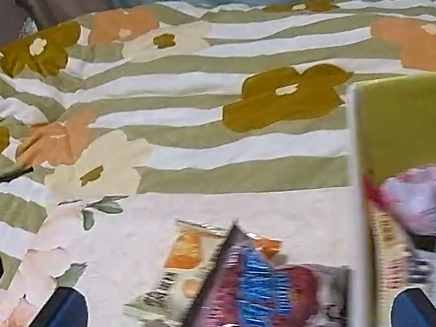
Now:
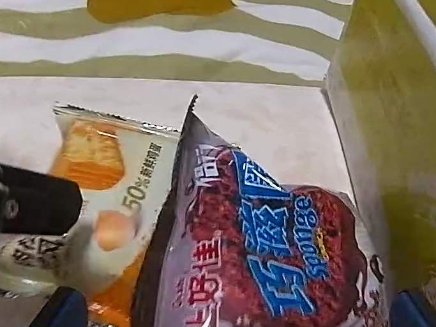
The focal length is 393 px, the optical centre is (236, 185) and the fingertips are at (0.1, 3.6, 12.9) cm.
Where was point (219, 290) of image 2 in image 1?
[220, 314]
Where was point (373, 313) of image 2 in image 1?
out of view
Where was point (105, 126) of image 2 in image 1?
[195, 234]
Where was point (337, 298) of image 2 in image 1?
[290, 325]
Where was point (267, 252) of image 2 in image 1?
[252, 299]
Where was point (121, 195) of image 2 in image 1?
[197, 271]
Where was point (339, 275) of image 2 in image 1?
[297, 314]
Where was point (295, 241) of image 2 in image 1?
[273, 294]
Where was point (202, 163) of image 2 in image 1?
[230, 256]
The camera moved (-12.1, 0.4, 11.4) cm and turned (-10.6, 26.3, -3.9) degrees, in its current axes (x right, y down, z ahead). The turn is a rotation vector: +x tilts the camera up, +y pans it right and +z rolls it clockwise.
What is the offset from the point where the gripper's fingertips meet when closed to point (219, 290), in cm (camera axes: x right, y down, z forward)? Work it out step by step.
Match in image 1: (220, 314)
Lens distortion: small
Corrected for the turn = (220, 314) rotated by (10.6, -26.3, 3.9) degrees = (19, 240)
Shift in x = 19 - 219 = -200 px
Pixels from centre = 19 - 236 = -217 px
Depth = (focal length × move right - pixels from centre × move ahead) / shift = (393 × (-12.1) - (-217) × 11.4) / (-200) = (-4755.3 - (-2473.8)) / (-200) = -2281.5 / (-200) = 11.4 cm
Right of the camera = (x - centre x) × depth / focal length = (219 - 236) × 11.4 / 393 = -0.5 cm
Down from the camera = (y - centre y) × depth / focal length = (290 - 185) × 11.4 / 393 = 3.0 cm
From the fingertips = (right, down, depth) - fingertips = (-0.5, 3.0, 11.4) - (0.1, 3.6, 12.9) = (-0.6, -0.6, -1.5) cm
Is that point where the fingertips would close? yes
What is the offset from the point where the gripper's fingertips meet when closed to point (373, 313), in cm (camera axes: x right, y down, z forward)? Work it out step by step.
Match in image 1: out of view, so can't triangulate
Estimated depth ≈ 14.4 cm
Right of the camera ≈ 5.5 cm
Down from the camera ≈ 5.1 cm
From the fingertips = (right, down, depth) - fingertips = (5.5, 5.1, 14.4) - (0.1, 3.6, 12.9) = (5.4, 1.5, 1.5) cm
Is that point where the fingertips would close? no
